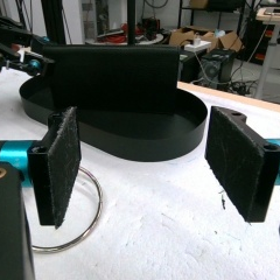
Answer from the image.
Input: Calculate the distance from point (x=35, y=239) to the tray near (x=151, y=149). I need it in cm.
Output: 14.0 centimetres
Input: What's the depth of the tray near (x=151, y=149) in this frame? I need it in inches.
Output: 10.7 inches
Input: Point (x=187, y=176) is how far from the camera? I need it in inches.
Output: 10.5 inches
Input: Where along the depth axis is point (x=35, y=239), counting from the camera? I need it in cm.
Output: 19.7 centimetres
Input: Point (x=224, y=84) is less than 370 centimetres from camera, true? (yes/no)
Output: Yes
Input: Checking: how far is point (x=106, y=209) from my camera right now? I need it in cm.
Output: 22.6 centimetres
